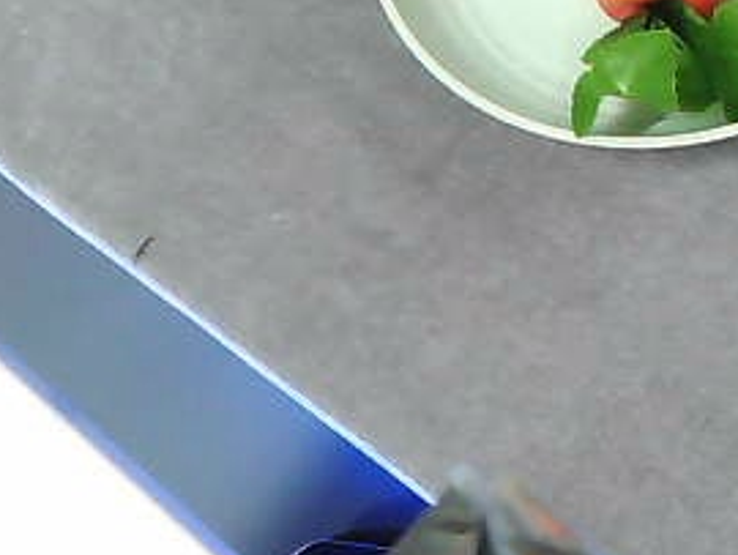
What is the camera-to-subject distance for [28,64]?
18.37 inches

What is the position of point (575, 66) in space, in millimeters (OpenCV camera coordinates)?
(65, -66, 384)

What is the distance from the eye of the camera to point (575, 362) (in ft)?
1.18

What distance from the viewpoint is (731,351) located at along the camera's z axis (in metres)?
0.34

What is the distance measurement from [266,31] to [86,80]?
0.07 metres

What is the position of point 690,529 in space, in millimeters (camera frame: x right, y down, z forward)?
(88, 69, 332)

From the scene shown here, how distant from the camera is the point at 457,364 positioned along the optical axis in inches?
14.63

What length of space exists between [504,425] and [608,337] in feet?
0.13

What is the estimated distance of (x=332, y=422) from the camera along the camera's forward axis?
38.0 centimetres

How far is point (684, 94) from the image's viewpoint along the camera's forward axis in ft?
1.13

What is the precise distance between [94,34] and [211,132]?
0.221ft

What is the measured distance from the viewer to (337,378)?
38.4cm

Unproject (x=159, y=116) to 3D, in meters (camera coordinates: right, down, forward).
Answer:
(-0.072, -0.056, 0.439)

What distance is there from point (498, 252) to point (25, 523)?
0.18m

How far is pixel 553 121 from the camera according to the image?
372 mm

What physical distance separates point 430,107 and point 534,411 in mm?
109

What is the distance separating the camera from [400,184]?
39.8 cm

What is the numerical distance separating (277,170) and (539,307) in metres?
0.10
